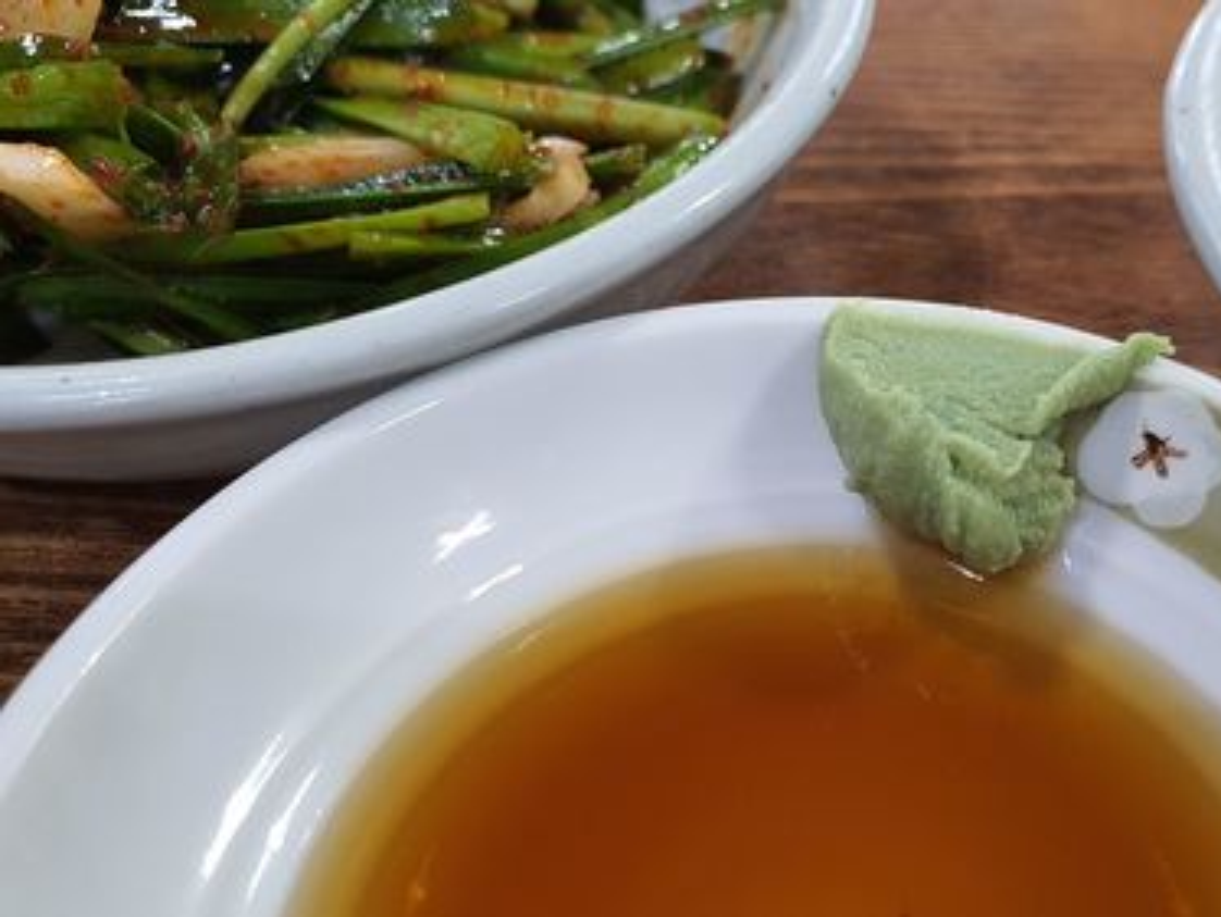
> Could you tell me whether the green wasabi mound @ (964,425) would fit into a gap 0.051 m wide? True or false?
True.
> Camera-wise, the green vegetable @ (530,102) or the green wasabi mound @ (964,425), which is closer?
The green wasabi mound.
